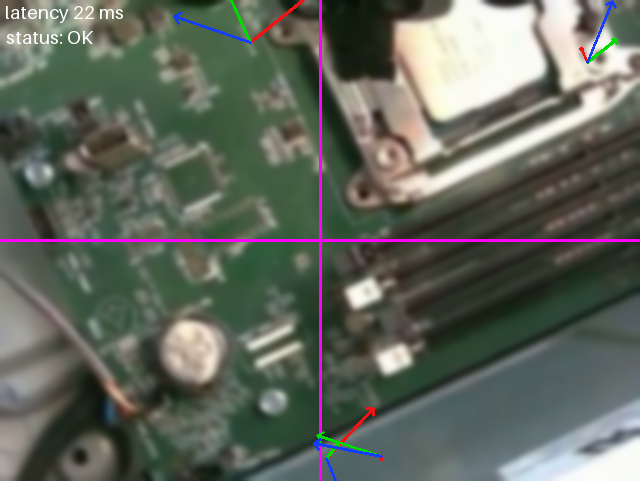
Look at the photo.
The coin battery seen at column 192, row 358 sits 193 mm from the camera.
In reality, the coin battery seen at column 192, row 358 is 22 mm wide.
